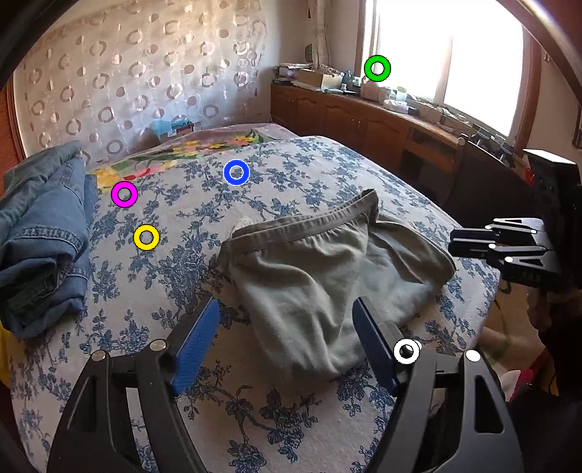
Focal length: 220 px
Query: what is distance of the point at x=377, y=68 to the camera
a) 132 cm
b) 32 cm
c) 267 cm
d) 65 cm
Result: a) 132 cm
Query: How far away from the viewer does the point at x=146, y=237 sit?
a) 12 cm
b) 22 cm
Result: b) 22 cm
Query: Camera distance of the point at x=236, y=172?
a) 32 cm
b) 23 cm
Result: a) 32 cm
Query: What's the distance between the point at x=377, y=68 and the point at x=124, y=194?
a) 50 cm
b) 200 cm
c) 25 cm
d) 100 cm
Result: b) 200 cm
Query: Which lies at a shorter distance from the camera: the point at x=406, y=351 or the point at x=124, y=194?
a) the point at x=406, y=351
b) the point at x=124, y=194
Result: a) the point at x=406, y=351
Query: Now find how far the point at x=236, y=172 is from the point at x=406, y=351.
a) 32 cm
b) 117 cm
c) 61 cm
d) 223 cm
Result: a) 32 cm
